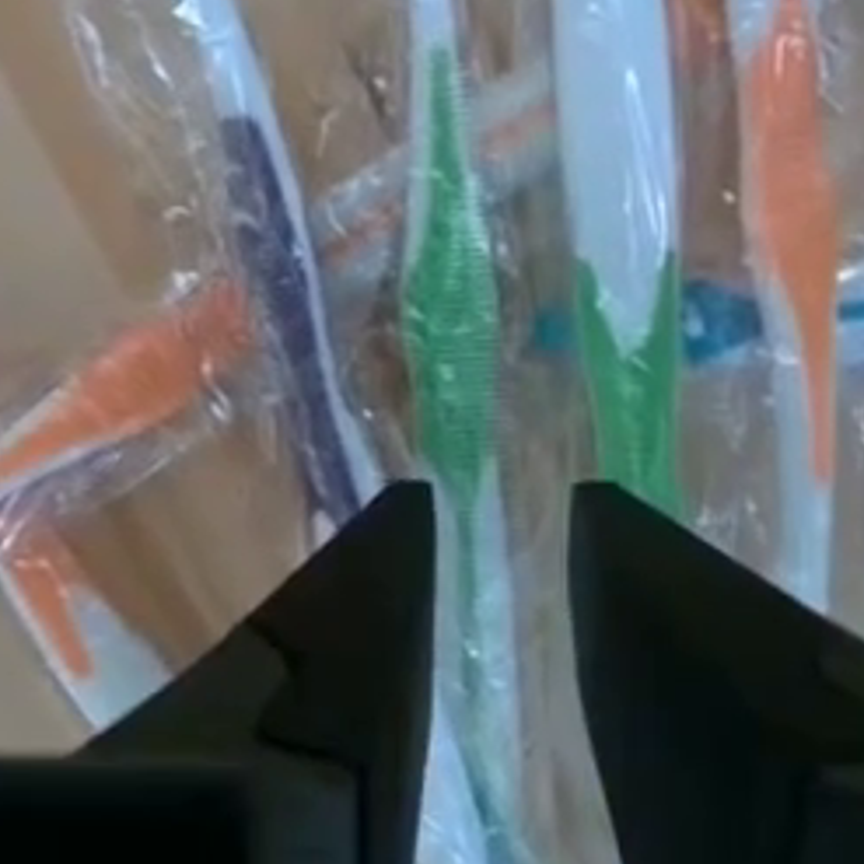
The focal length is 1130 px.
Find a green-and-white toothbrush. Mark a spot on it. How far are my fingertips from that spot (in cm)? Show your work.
Where the fingertips would meet: at (507, 524), depth ~ 10.9 cm
Green-and-white toothbrush: at (610, 8), depth ~ 14.0 cm
Ahead = object depth - fingertip depth = 14.0 - 10.9 = 3.1 cm
Right of the fingertips ~ 1.6 cm
Down from the fingertips ~ -5.9 cm
Total distance = sqrt(ahead**2 + right**2 + down**2) = sqrt(3.1**2 + 1.6**2 + (-5.9)**2) = 6.9 cm
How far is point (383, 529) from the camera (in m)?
0.090
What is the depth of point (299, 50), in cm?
15.3
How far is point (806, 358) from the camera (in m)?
0.146
